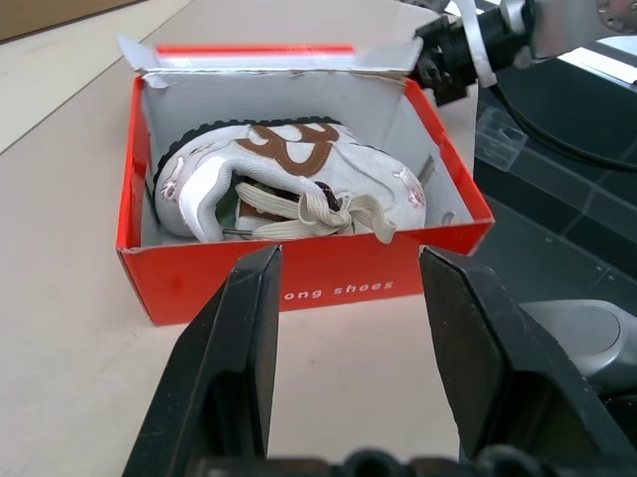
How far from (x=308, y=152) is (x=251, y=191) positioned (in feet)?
0.152

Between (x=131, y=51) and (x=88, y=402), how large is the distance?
21.8 centimetres

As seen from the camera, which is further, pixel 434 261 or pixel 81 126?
pixel 81 126

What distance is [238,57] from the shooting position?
27.7 centimetres

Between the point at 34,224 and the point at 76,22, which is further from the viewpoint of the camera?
the point at 76,22

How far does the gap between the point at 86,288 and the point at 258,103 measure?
170 millimetres

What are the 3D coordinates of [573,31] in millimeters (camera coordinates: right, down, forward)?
(190, -154, 292)

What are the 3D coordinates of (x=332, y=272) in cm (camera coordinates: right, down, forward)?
(0.8, 2.0, 23.2)

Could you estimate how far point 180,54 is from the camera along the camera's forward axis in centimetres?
27.2

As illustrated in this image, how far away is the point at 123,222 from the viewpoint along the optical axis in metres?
0.188

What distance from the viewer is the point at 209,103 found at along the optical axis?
28.3 centimetres

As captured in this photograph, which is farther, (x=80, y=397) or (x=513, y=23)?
(x=513, y=23)

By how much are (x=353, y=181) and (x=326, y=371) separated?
0.113 meters

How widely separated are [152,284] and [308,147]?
0.119 metres

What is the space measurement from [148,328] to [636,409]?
1.157 ft

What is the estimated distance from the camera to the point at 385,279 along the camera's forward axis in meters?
0.249

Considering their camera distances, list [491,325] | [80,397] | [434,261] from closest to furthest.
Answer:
[491,325], [434,261], [80,397]

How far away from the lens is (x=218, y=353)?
6.2 cm

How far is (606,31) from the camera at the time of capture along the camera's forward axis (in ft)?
0.926

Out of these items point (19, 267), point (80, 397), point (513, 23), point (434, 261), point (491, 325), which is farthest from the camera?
point (513, 23)

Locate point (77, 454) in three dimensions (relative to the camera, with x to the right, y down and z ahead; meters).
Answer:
(-0.119, 0.107, 0.194)

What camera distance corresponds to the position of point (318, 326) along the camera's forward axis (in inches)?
9.95

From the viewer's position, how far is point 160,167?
0.828 ft
